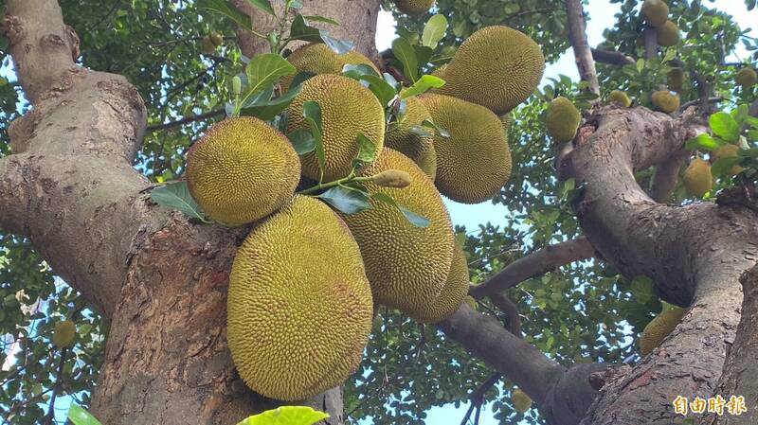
Work out how far the jackfruit near (298, 303) is from the camera's viewpoint. I need it in meters. Just the number.
Answer:
1.95
what is distance of the green leaf near (177, 200) to the camera
I need it in meters. Just the number.
Answer:
2.16
Tell me the distance from the camera to the spot at pixel (223, 150). I need it in meters. Just the number.
Answer:
2.05
What's the camera depth reading for the spot at pixel (701, 221) (meters)? Just the number.
Answer:
2.83
Please tell me the depth of the spot at pixel (206, 300) as seen from the camera. I need it in meters. Just the number.
Answer:
2.07
In this picture, how far from the camera is the spot at pixel (266, 158) (meters)? Just the number.
Answer:
2.07
How far is the jackfruit near (298, 303) to the green leaf near (177, 200) (meters)? Just the number.
Answer:
0.38
